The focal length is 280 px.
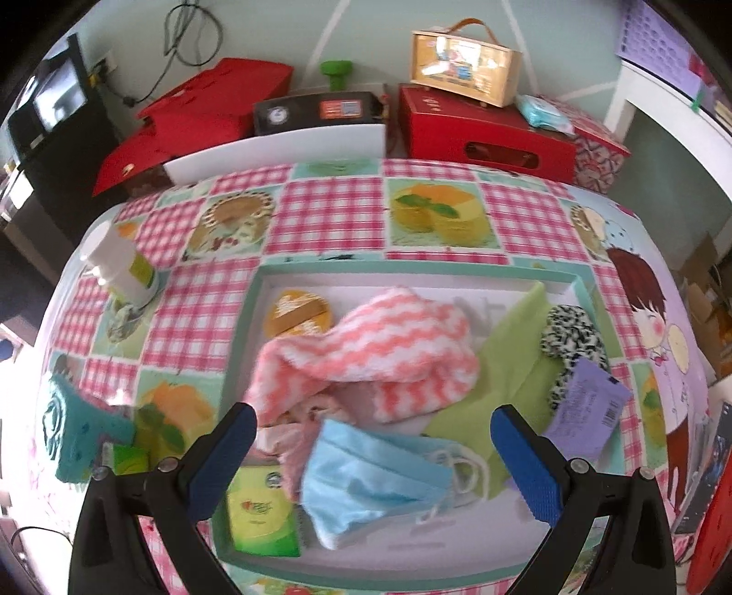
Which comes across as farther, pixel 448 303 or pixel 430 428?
pixel 448 303

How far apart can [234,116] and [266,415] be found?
0.43 meters

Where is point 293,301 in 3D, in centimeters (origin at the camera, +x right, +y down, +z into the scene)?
(-6.0, -1.7, 21.1)

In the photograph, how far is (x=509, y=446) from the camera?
86 mm

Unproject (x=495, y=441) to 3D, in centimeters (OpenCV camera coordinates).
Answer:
(5.0, 4.8, 9.8)

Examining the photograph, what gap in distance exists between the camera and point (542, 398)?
180mm

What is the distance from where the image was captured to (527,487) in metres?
0.07

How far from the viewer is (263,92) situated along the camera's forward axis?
13.36 inches

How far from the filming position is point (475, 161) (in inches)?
15.36

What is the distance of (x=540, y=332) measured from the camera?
0.20m

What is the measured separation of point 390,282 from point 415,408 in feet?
0.34

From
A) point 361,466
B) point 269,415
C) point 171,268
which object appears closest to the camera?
point 361,466

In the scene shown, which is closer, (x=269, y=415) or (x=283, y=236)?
(x=269, y=415)

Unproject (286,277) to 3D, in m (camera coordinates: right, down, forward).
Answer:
(-0.071, -0.038, 0.226)

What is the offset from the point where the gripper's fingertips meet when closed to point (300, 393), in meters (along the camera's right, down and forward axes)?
(-0.042, 0.004, 0.027)

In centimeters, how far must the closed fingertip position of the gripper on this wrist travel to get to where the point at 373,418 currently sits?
5.9

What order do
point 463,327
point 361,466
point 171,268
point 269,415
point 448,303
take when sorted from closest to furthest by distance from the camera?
1. point 361,466
2. point 269,415
3. point 463,327
4. point 448,303
5. point 171,268

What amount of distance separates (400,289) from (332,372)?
71mm

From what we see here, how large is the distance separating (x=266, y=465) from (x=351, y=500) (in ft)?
0.21

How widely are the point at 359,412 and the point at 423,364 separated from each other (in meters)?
0.07

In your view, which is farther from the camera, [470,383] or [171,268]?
[171,268]

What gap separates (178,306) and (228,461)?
22.8 centimetres

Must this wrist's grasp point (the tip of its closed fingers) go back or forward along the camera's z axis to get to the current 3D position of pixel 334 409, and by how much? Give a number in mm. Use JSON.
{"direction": "forward", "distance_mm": 40}

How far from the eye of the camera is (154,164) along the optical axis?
1.182 ft

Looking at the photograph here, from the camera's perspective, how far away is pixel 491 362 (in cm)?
18.8

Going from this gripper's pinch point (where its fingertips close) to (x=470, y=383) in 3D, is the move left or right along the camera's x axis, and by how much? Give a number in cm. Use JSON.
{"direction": "right", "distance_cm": 5.8}

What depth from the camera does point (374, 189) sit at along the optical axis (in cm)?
30.0
